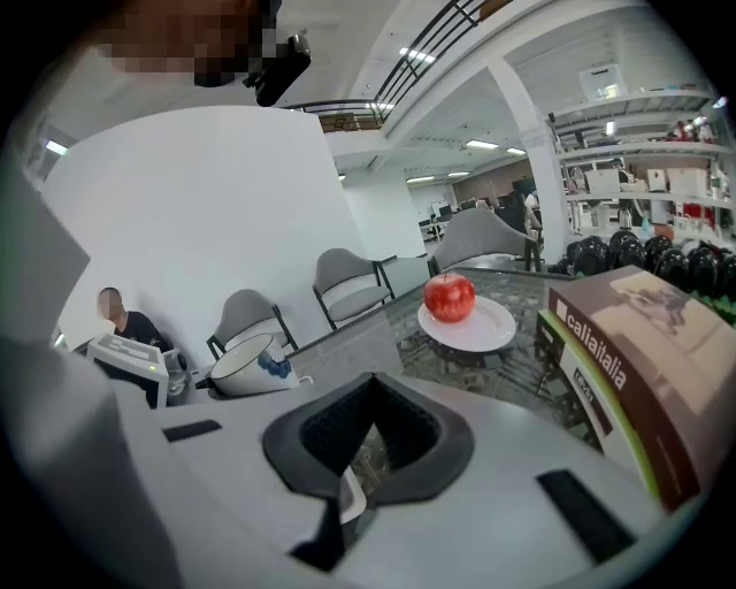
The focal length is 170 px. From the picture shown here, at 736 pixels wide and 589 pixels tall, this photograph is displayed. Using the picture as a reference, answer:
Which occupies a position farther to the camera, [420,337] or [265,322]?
[265,322]

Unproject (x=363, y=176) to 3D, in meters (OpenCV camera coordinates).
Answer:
(-0.136, -2.965, 3.964)

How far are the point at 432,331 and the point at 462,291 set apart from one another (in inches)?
2.87

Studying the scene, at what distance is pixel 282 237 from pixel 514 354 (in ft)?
4.703

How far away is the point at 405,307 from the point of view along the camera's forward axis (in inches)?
15.41

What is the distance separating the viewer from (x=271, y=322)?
4.124 feet

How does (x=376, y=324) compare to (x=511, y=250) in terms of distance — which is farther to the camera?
(x=511, y=250)

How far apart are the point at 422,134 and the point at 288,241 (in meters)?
3.683

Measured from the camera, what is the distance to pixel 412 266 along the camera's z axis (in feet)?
12.103

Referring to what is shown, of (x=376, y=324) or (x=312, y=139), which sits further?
(x=312, y=139)

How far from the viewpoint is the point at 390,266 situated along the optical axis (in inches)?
161.55

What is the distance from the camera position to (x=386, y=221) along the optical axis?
173.72 inches

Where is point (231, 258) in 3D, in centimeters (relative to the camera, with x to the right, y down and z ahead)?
(-102.7, -25.5, 108.8)

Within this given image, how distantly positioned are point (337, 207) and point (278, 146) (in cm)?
71.7

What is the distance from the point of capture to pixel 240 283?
3.749 feet

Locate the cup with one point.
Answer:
(242,362)

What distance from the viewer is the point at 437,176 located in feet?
15.866

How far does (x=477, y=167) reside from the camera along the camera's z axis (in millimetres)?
4625
